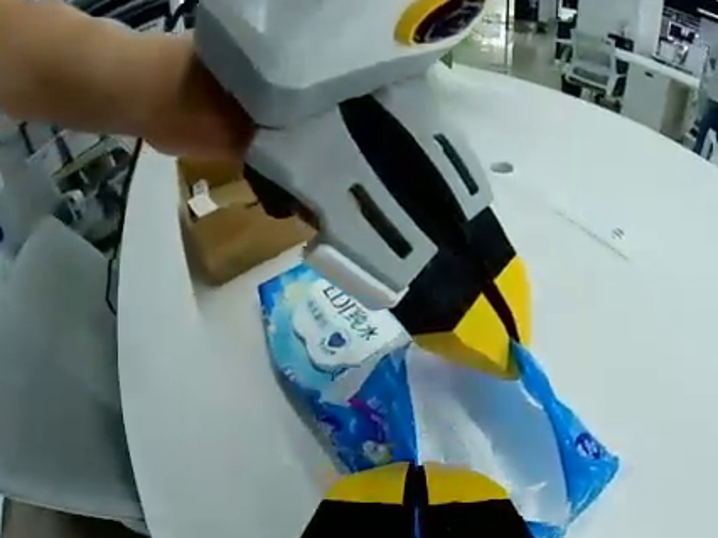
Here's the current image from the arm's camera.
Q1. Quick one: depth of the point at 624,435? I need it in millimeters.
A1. 196

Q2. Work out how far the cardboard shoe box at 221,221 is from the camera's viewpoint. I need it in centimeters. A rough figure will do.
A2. 37

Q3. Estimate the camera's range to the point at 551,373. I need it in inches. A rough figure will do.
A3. 10

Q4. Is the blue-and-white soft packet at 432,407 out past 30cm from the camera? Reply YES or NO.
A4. NO

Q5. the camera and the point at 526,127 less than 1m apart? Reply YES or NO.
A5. YES

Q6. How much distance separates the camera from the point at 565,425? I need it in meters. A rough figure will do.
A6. 0.11

